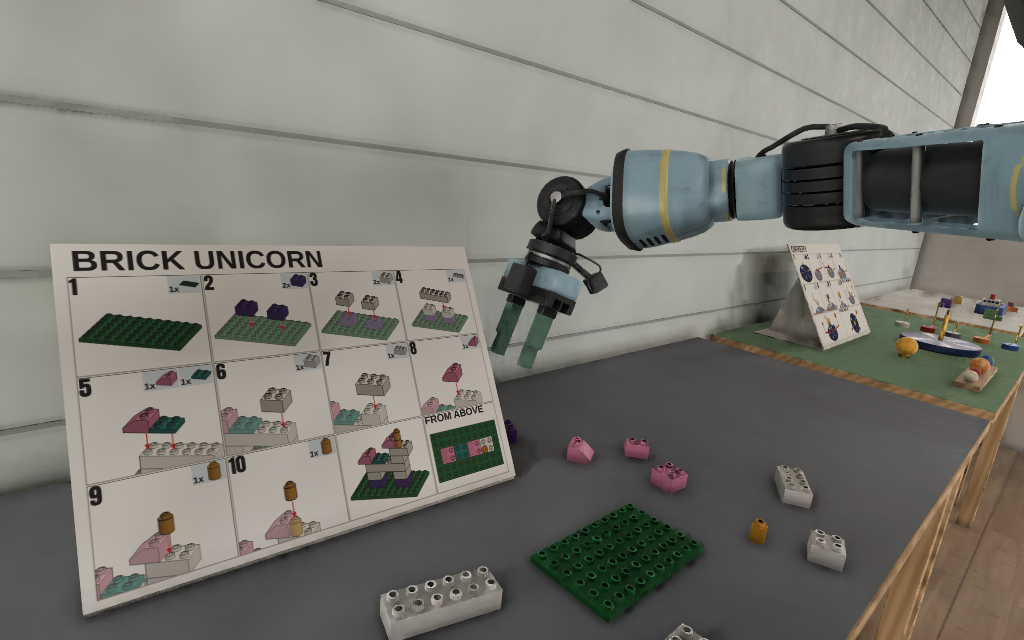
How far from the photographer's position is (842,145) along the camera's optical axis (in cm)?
51.8

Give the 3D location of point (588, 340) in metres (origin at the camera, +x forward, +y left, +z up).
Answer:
(1.171, -0.164, -0.044)

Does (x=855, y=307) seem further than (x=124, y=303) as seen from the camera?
Yes

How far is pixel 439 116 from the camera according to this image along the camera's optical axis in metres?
0.80

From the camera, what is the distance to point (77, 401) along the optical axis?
44.6 centimetres

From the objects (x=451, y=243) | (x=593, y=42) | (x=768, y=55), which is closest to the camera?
(x=451, y=243)

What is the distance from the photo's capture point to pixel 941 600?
5.415 feet

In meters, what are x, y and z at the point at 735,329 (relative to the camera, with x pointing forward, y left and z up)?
(1.615, -0.660, -0.028)

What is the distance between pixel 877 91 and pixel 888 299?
1.01 metres

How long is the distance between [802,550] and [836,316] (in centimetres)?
120.5

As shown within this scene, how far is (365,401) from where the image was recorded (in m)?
0.59

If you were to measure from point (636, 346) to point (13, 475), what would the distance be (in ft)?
3.62

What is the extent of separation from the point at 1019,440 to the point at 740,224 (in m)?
2.54

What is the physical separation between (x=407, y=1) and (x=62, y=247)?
0.50m

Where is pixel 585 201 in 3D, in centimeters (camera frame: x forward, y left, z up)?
(69.8, -9.4, 15.1)

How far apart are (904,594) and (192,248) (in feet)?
4.67

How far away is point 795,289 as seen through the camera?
1.57 meters

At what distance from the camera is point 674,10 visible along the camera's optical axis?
1.10 metres

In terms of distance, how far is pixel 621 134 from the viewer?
1081mm

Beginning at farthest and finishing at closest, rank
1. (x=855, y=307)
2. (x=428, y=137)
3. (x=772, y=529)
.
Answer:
(x=855, y=307) → (x=428, y=137) → (x=772, y=529)

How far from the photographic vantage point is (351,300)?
609 mm

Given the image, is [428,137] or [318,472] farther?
[428,137]

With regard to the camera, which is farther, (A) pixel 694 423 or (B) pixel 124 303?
(A) pixel 694 423
